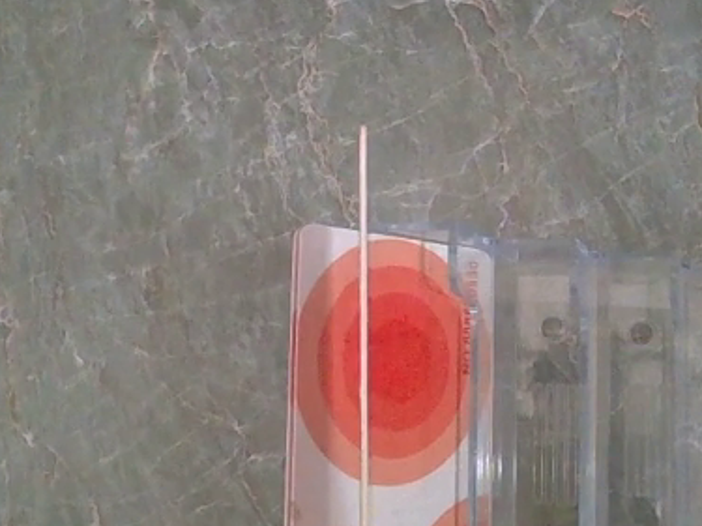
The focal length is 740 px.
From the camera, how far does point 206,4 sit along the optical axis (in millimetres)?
294

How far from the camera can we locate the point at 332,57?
0.904 ft

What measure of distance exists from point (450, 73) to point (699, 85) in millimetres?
82

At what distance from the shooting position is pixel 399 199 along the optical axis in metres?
0.260

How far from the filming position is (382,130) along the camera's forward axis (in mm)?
266

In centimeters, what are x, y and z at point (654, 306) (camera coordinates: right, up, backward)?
(9.6, -1.4, -23.0)

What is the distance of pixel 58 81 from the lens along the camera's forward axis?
31.0 centimetres

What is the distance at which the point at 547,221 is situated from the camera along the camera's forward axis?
9.63 inches

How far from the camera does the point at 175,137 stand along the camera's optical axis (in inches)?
11.42

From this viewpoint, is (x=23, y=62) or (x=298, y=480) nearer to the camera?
(x=298, y=480)

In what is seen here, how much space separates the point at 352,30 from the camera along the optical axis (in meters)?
0.275

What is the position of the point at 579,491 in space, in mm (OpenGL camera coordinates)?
(72, -72, -226)

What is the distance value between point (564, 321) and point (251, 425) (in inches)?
4.56

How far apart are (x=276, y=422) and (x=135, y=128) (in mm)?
129

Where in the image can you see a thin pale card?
(364, 328)

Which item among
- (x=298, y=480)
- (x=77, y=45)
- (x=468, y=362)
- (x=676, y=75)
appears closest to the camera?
(x=298, y=480)

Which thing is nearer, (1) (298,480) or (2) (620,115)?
(1) (298,480)

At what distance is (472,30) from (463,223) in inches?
2.69
